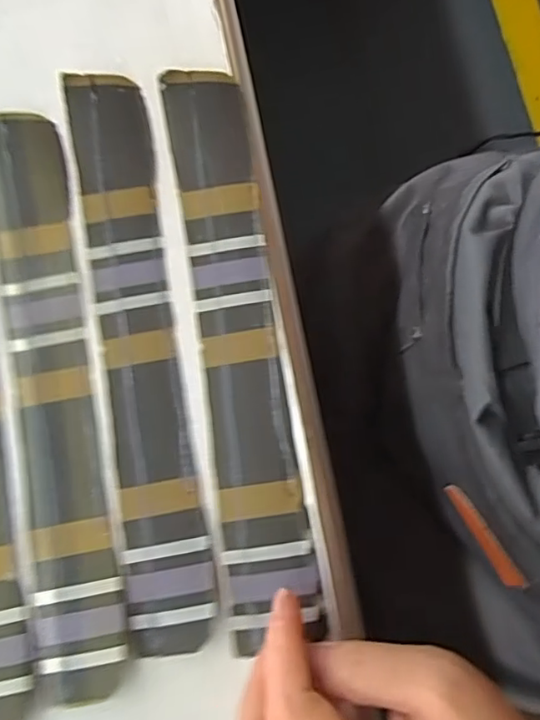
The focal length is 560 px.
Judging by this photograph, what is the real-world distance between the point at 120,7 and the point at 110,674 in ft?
1.013

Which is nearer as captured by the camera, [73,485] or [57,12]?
[73,485]

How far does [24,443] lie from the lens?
0.266 meters

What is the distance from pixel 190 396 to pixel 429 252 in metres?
0.187

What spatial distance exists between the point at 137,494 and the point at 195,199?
136 mm

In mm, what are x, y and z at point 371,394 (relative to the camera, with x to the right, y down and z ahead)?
(81, 25, 431)

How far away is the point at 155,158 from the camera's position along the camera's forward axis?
27.5 cm

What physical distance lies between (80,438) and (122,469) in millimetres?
24

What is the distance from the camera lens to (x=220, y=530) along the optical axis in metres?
0.249

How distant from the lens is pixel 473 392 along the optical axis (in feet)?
0.963

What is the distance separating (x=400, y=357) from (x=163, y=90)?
0.712 feet

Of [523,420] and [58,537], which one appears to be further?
[523,420]

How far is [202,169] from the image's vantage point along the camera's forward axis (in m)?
0.265

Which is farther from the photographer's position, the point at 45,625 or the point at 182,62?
the point at 182,62

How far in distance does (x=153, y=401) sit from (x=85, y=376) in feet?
0.112

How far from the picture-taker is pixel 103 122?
27.4 centimetres

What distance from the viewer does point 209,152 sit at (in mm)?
266

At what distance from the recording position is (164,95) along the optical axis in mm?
269

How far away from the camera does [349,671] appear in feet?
0.648

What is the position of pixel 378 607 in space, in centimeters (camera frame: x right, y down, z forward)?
(8.5, 18.7, 43.2)

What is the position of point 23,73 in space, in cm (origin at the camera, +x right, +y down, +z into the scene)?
(-12.0, -14.2, 28.4)
